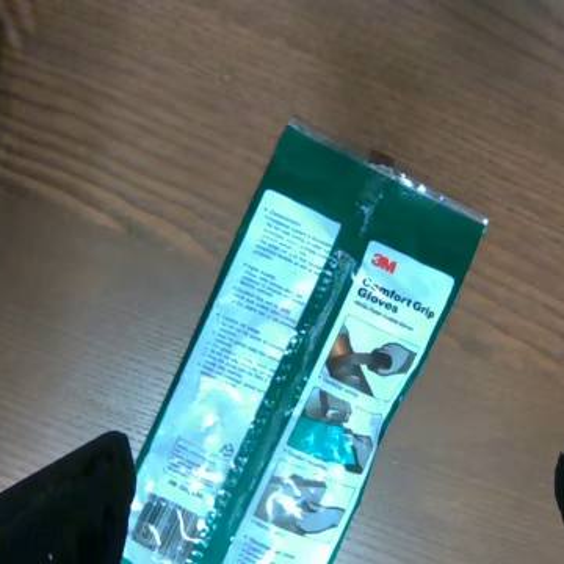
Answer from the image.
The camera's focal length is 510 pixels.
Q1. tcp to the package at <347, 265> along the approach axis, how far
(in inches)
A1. Looks like 8.2 in.

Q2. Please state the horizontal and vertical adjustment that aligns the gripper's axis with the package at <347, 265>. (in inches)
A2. Move 0.1 in to the right and 2.1 in down.

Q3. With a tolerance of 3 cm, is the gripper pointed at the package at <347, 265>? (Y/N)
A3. N

